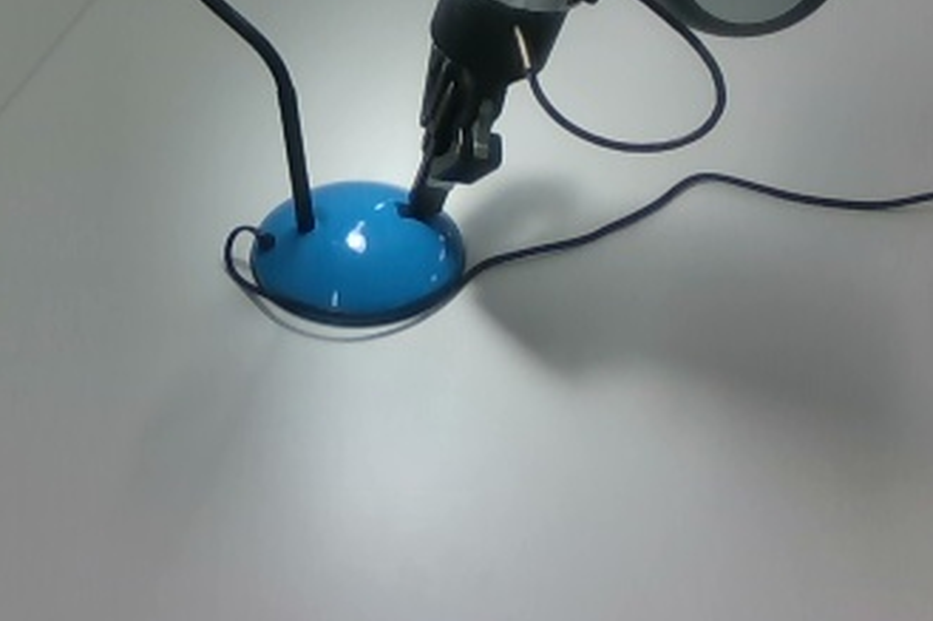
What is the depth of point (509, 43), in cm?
99.8
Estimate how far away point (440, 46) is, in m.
1.021
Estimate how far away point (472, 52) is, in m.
1.007
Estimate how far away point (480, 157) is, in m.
1.021
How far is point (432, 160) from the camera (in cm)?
108.0
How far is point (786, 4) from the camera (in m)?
0.859
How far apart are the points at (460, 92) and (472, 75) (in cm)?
2.9
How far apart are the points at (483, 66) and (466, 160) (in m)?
0.057
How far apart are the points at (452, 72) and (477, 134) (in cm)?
5.8
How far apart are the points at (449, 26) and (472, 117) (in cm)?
5.7
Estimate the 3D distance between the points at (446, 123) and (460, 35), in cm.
7.2
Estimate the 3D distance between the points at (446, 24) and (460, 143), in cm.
7.3
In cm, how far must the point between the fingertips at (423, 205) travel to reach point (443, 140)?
6.8
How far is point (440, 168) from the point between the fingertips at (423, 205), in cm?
7.1
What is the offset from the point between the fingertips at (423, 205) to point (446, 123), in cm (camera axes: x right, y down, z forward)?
0.7, -5.2, -6.4
